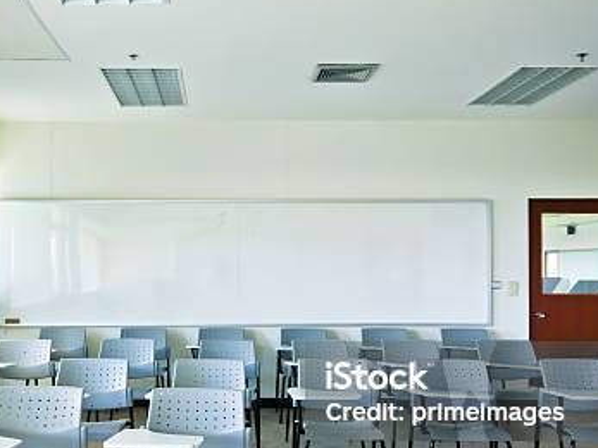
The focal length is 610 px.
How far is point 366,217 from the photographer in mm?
6945

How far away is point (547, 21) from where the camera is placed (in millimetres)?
4466

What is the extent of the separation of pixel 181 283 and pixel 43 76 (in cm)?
259

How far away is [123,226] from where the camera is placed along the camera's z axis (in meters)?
6.53

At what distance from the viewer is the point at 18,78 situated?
5110mm

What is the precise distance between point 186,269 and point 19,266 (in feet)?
6.06

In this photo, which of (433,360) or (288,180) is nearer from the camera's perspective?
(433,360)

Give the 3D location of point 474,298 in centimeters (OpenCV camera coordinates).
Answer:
(191, 84, 706)

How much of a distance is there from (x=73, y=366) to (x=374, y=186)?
13.4ft

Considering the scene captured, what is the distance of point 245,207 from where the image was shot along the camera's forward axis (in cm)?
675

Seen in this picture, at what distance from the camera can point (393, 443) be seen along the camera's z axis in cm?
487

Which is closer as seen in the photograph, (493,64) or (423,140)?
(493,64)

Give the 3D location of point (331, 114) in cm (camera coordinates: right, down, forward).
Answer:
(32, -115, 670)

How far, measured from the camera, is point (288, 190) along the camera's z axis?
6.86 meters

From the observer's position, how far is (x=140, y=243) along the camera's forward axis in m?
6.55

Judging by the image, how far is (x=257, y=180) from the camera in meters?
6.82

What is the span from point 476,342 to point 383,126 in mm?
2531

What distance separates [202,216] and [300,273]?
49.2 inches

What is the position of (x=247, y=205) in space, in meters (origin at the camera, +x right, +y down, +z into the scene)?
(-0.58, -0.20, 6.75)

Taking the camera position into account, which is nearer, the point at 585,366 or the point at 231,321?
the point at 585,366

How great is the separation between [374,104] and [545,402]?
3227mm
